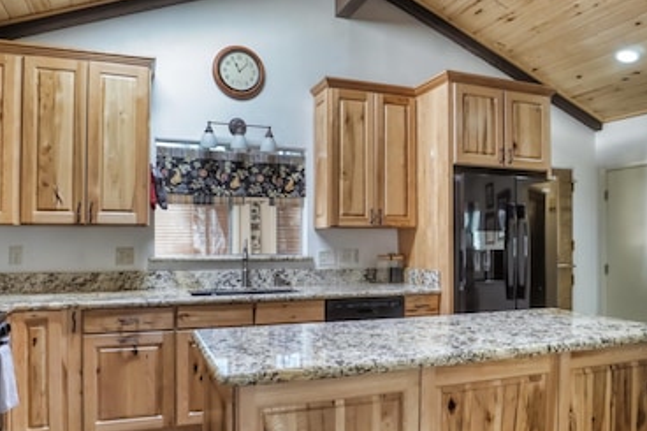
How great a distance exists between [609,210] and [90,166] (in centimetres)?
471

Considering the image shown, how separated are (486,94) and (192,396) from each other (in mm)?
2912

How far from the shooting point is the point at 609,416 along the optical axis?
199 centimetres

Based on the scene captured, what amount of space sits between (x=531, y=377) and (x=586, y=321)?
61cm

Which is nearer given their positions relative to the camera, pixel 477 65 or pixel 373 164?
pixel 373 164

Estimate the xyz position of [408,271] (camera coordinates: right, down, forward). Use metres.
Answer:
(0.70, 0.46, 4.21)

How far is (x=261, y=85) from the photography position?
404 cm

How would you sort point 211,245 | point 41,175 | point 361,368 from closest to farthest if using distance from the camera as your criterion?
point 361,368 < point 41,175 < point 211,245

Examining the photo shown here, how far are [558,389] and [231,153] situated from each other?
2777mm

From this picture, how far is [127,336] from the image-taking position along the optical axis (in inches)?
121

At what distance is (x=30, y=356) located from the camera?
2.93m

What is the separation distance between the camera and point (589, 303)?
5190 mm

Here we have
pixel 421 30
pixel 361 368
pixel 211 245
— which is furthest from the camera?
pixel 421 30

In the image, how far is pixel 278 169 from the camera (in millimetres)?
4068

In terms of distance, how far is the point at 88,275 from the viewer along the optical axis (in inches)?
140

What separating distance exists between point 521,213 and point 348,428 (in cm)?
272

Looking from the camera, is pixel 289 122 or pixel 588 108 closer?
pixel 289 122

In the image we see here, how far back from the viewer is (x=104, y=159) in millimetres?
3352

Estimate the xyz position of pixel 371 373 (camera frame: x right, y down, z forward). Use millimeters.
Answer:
(152, 495, 1602)

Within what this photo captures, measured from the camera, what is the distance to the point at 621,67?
14.3 ft

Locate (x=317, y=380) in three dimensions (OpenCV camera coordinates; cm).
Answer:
(-2, 50, 156)

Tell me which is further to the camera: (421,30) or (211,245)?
(421,30)

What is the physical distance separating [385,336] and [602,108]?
425 centimetres
